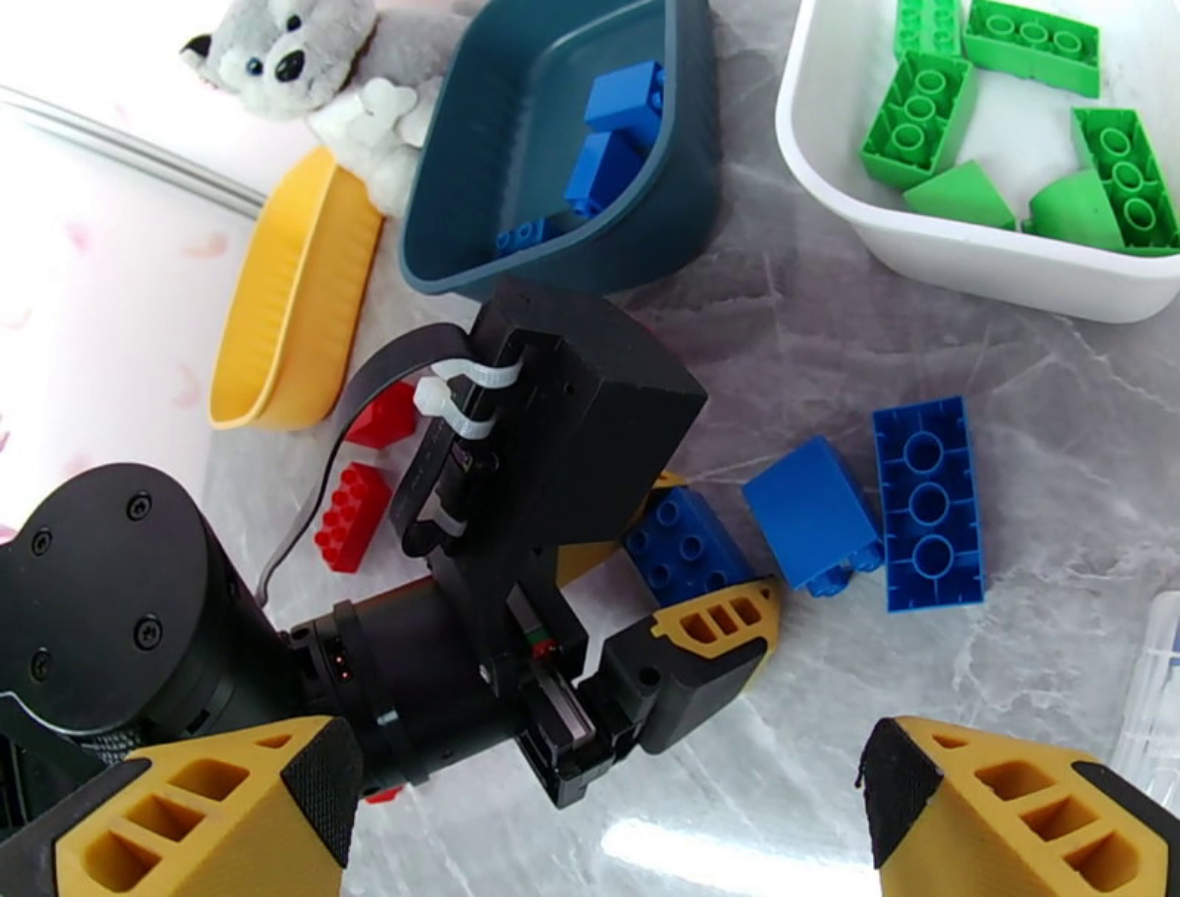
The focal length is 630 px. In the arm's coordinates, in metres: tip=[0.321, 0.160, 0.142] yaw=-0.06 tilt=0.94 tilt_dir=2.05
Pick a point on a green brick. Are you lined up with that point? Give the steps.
Green brick: pixel (912, 145)
Going straight down, the gripper lands at: (835, 682)
Gap right in the image ≈ 0.065 m
Gap up in the image ≈ 0.190 m
Image right, in the arm's axes = (cos(yaw), sin(yaw)) = (cos(-0.06), sin(-0.06)) = (0.998, -0.060)
Image up, in the arm's axes = (-sin(yaw), cos(yaw)) = (0.060, 0.998)
Move = gap right × image right + gap up × image up = 0.065 × (0.998, -0.060) + 0.190 × (0.060, 0.998) = (0.076, 0.186) m
New position = tip + move = (0.321, 0.160) + (0.076, 0.186) = (0.397, 0.346) m
Length of the move = √(0.076² + 0.186²) = 0.201 m
Lined up (within 0.02 m)? 0.201 ≥ 0.02, so no
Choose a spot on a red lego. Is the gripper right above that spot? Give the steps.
Red lego: pixel (362, 496)
Going straight down, the gripper lands at: (835, 682)
Gap right in the image ≈ -0.260 m
Gap up in the image ≈ 0.098 m
Image right, in the arm's axes = (cos(yaw), sin(yaw)) = (cos(-0.06), sin(-0.06)) = (0.998, -0.060)
Image up, in the arm's axes = (-sin(yaw), cos(yaw)) = (0.060, 0.998)
Move = gap right × image right + gap up × image up = -0.260 × (0.998, -0.060) + 0.098 × (0.060, 0.998) = (-0.254, 0.113) m
New position = tip + move = (0.321, 0.160) + (-0.254, 0.113) = (0.067, 0.273) m
Length of the move = √((-0.254)² + 0.113²) = 0.278 m
Lined up (within 0.02 m)? 0.278 ≥ 0.02, so no
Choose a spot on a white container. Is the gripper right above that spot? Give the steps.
White container: pixel (841, 64)
Going straight down, the gripper lands at: (835, 682)
Gap right in the image ≈ 0.050 m
Gap up in the image ≈ 0.222 m
Image right, in the arm's axes = (cos(yaw), sin(yaw)) = (cos(-0.06), sin(-0.06)) = (0.998, -0.060)
Image up, in the arm's axes = (-sin(yaw), cos(yaw)) = (0.060, 0.998)
Move = gap right × image right + gap up × image up = 0.050 × (0.998, -0.060) + 0.222 × (0.060, 0.998) = (0.063, 0.219) m
New position = tip + move = (0.321, 0.160) + (0.063, 0.219) = (0.384, 0.379) m
Length of the move = √(0.063² + 0.219²) = 0.228 m
Lined up (within 0.02 m)? 0.228 ≥ 0.02, so no
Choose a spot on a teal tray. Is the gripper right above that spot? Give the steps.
Teal tray: pixel (506, 137)
Going straight down, the gripper lands at: (835, 682)
Gap right in the image ≈ -0.155 m
Gap up in the image ≈ 0.311 m
Image right, in the arm's axes = (cos(yaw), sin(yaw)) = (cos(-0.06), sin(-0.06)) = (0.998, -0.060)
Image up, in the arm's axes = (-sin(yaw), cos(yaw)) = (0.060, 0.998)
Move = gap right × image right + gap up × image up = -0.155 × (0.998, -0.060) + 0.311 × (0.060, 0.998) = (-0.136, 0.320) m
New position = tip + move = (0.321, 0.160) + (-0.136, 0.320) = (0.185, 0.480) m
Length of the move = √((-0.136)² + 0.320²) = 0.348 m
Lined up (within 0.02 m)? 0.348 ≥ 0.02, so no
